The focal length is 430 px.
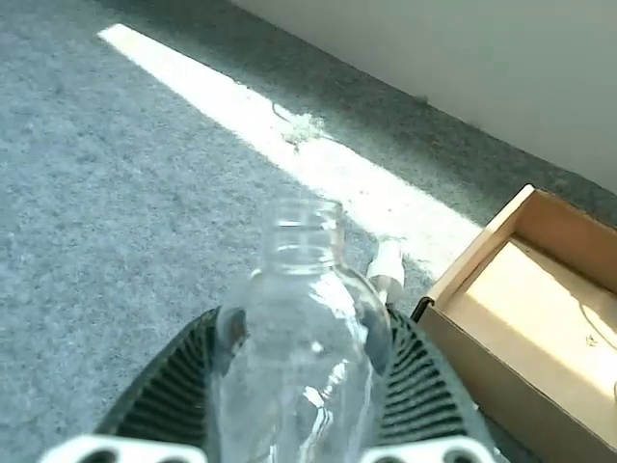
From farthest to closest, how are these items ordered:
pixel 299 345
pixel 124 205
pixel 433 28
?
pixel 433 28, pixel 124 205, pixel 299 345

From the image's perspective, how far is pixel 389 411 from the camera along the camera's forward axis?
0.090m

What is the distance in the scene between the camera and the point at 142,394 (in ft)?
0.277

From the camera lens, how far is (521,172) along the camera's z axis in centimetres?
39.4

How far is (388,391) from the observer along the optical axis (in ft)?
0.311

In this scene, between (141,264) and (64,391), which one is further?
(141,264)

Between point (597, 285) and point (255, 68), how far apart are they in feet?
1.201

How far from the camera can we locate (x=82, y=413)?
0.612 feet

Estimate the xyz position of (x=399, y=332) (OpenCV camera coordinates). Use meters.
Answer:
(0.020, 0.025, 0.109)

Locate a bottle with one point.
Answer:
[301,391]

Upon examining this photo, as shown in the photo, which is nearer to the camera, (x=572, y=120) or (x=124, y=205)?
(x=124, y=205)

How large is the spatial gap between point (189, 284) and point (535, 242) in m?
0.241

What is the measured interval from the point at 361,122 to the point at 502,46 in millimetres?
142

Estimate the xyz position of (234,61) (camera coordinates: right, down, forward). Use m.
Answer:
(-0.089, -0.179, 0.457)

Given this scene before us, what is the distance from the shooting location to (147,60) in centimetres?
42.7

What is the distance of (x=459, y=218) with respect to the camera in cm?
33.0

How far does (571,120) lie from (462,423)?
0.387m

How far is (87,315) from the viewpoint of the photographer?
0.220 m
